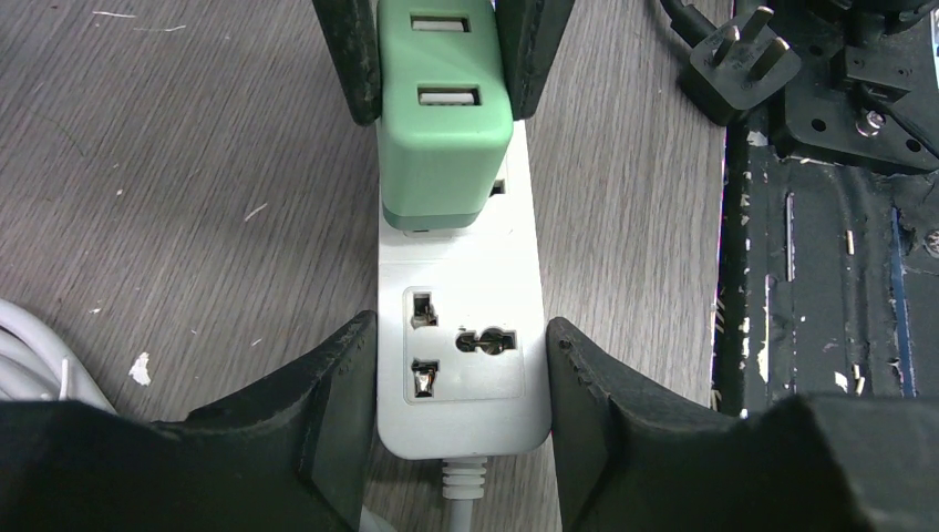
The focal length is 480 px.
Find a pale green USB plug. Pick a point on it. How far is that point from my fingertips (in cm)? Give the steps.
Where the fingertips would meet: pixel (461, 326), depth: about 14.9 cm
Pale green USB plug: pixel (444, 124), depth: about 9.1 cm
Ahead = object depth - fingertip depth = 9.1 - 14.9 = -5.8 cm
Right of the fingertips: about -0.2 cm
Down from the fingertips: about -4.5 cm
Straight-line distance = sqrt(ahead^2 + right^2 + down^2) = sqrt((-5.8)^2 + (-0.2)^2 + (-4.5)^2) = 7.3 cm
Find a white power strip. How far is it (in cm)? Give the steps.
Pixel: (464, 399)
Edges: (379, 297), (540, 286)
Apparent size = sqrt((540 - 379)^2 + (297 - 286)^2) = 161 px
True size: about 4.7 cm
Depth = focal length * true size / apparent size = 480 * 4.7 / 161 = 14.0 cm
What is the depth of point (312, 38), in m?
0.204
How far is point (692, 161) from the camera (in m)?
0.198
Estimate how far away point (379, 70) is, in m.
0.091
